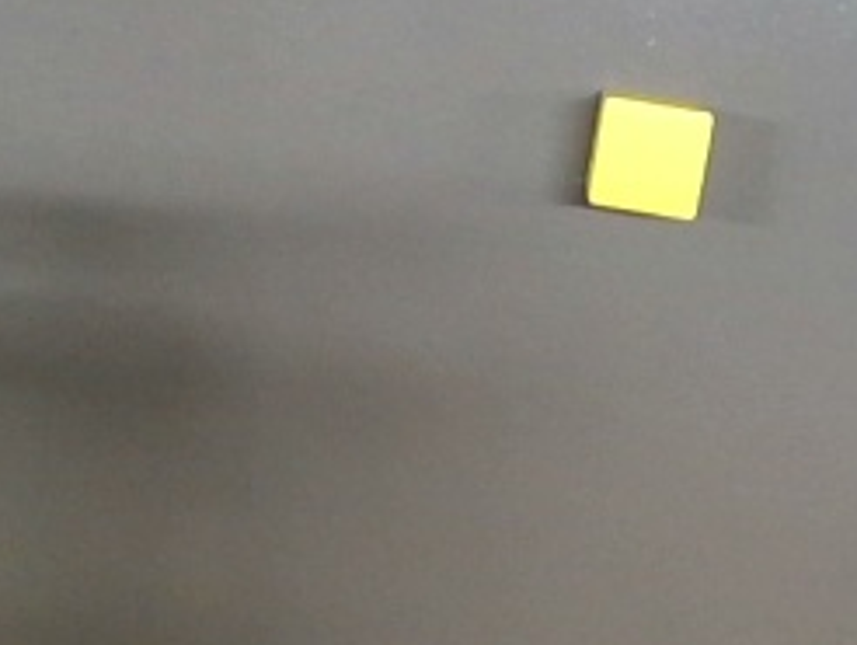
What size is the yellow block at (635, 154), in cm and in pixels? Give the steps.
Actual size ≈ 5.2 cm
Edge pixels: (592, 147), (706, 166)
Size in pixels = √((706 − 592)² + (166 − 147)²) = 116 px
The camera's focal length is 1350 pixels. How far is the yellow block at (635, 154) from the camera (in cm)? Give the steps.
Depth = focal length × actual size / size in pixels = 1350 × 5.2 / 116 = 60.5 cm
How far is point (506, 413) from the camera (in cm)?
68.7
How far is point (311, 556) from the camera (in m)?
0.704
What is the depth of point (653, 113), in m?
0.612
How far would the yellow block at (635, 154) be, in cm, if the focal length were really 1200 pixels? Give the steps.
Depth = focal length × actual size / size in pixels = 1200 × 5.2 / 116 = 53.8 cm
